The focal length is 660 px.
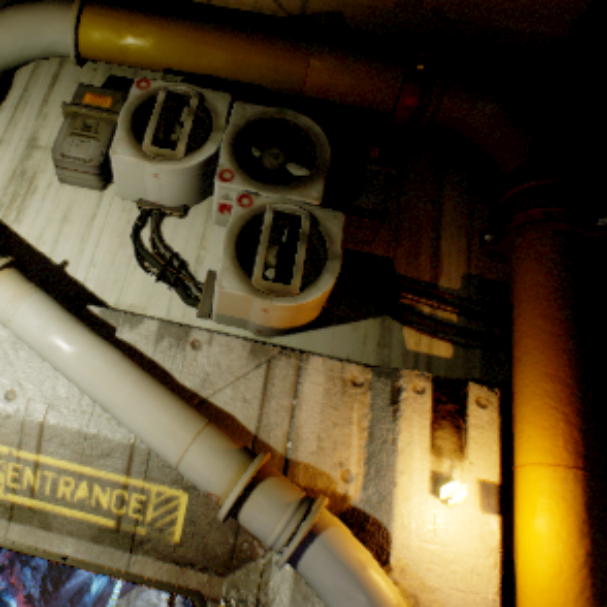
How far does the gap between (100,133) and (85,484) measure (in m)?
2.65

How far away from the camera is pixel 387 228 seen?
5.56m

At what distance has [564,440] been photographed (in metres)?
4.40

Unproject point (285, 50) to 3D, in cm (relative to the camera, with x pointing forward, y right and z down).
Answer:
(529, -15, -209)

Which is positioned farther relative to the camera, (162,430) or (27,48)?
(27,48)

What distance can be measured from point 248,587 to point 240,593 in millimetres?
70

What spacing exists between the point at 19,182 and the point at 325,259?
8.62ft

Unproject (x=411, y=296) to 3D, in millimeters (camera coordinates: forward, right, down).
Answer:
(5317, 790, -85)

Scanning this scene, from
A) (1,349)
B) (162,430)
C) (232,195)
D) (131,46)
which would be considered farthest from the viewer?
(131,46)

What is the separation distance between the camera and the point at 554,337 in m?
4.67

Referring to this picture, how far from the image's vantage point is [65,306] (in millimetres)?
4289

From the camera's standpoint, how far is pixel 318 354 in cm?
505

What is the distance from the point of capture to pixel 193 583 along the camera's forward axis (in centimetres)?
454

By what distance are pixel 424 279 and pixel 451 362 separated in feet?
2.19

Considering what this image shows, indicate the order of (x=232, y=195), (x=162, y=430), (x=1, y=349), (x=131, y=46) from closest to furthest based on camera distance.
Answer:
1. (x=162, y=430)
2. (x=1, y=349)
3. (x=232, y=195)
4. (x=131, y=46)

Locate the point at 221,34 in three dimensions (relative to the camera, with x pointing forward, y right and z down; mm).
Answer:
(5248, -676, -2252)

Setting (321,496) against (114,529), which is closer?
(321,496)

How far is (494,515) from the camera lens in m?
4.40

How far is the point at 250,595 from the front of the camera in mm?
4468

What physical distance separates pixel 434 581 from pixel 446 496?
46 cm

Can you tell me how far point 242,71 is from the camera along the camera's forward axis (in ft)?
17.5

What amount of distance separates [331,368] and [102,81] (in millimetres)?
3333

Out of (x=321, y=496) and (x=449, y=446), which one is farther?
(x=449, y=446)
